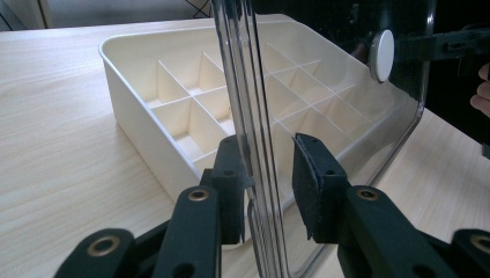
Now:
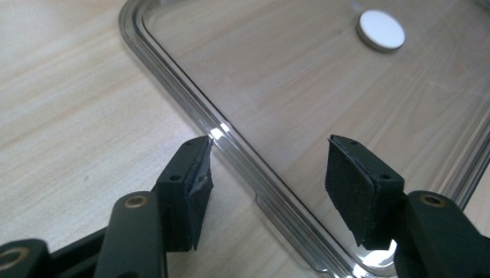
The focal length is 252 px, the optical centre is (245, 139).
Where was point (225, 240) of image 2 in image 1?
out of view
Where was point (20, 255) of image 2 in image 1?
on the gripper
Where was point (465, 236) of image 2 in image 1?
on the gripper
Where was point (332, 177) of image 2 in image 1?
on the gripper
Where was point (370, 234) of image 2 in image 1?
on the gripper
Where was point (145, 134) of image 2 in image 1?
out of view
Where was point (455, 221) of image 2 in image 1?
on the gripper
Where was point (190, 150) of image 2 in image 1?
on the gripper
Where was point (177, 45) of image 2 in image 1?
out of view
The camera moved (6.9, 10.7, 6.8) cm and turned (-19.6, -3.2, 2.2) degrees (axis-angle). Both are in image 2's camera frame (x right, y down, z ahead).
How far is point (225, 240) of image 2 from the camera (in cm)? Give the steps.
In image 1: out of view, so can't triangulate
Depth by eye ~ 10.8 cm
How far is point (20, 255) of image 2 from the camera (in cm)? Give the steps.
In image 1: it moves with the camera, so can't triangulate
Depth by eye ~ 4.8 cm
